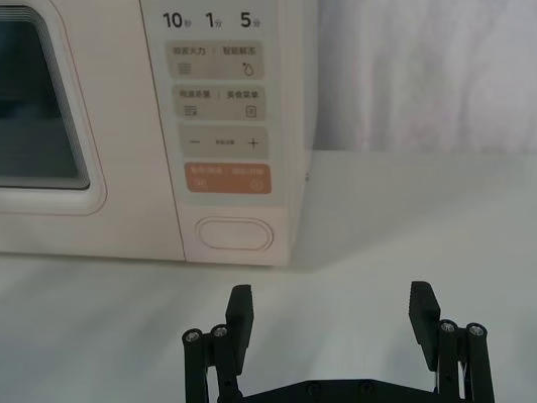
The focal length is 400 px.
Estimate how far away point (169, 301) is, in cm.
28.8
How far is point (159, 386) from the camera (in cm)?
22.9
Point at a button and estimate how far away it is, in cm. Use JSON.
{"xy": [222, 233], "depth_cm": 29.2}
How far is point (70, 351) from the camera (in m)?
0.249
